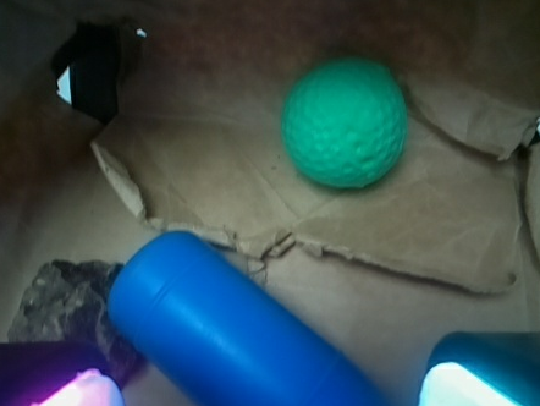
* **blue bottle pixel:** (x=257, y=382)
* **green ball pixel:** (x=343, y=122)
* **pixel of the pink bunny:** pink bunny not found
